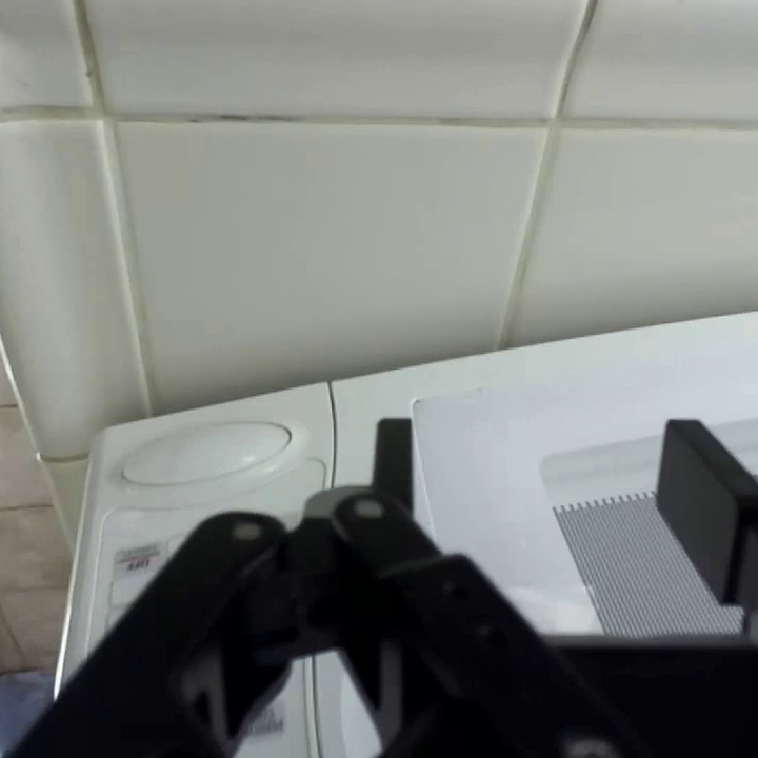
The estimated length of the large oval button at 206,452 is 0.065 metres.
